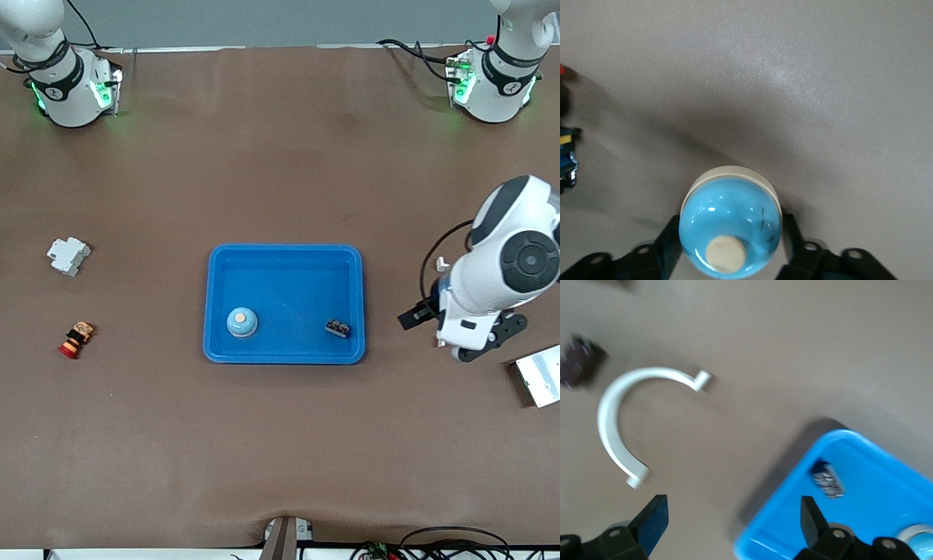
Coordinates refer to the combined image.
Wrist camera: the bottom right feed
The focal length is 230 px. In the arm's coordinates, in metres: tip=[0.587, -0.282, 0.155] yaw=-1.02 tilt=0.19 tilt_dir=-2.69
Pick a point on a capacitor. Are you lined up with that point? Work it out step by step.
Capacitor: at (827, 480)
Spot straight below the gripper: (742, 435)
Gap right in the image: about 0.113 m
Gap up in the image: about -0.054 m
Image right, in the arm's axes = (cos(yaw), sin(yaw)) = (cos(-1.02), sin(-1.02)) = (0.523, -0.852)
Image up, in the arm's axes = (-sin(yaw), cos(yaw)) = (0.852, 0.523)
Move = gap right * image right + gap up * image up = 0.113 * (0.523, -0.852) + (-0.054) * (0.852, 0.523) = (0.013, -0.125) m
Goal = tip + move = (0.587, -0.282) + (0.013, -0.125) = (0.600, -0.407) m
Distance to move = sqrt(0.013^2 + (-0.125)^2) = 0.126 m
Lined up (within 0.02 m)? 0.126 >= 0.02, so no
